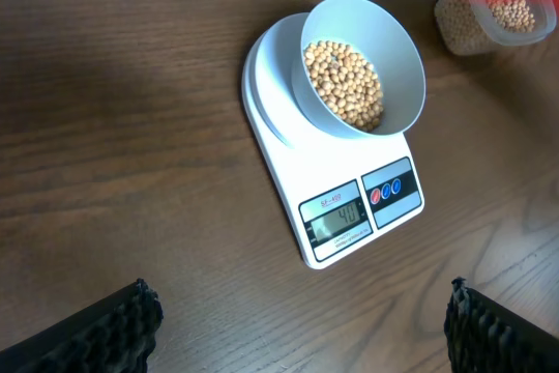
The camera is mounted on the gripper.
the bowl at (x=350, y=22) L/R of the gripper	right
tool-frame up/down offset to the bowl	7.2 cm up
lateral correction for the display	right
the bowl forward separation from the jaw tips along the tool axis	26.0 cm
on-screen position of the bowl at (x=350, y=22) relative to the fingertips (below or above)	above
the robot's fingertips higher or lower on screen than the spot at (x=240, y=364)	higher
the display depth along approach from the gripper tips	19.7 cm
